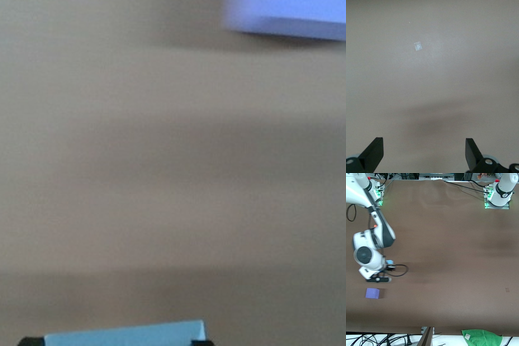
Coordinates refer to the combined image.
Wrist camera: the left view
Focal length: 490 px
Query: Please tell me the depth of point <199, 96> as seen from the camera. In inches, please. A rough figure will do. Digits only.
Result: 9
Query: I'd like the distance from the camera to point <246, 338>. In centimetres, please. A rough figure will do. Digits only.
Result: 26
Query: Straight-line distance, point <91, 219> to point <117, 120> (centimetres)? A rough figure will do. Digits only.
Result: 5
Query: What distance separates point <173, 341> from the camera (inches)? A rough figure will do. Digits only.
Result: 6
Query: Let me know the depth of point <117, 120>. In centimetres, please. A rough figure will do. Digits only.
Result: 24
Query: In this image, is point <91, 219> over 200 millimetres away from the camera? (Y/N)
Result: Y.
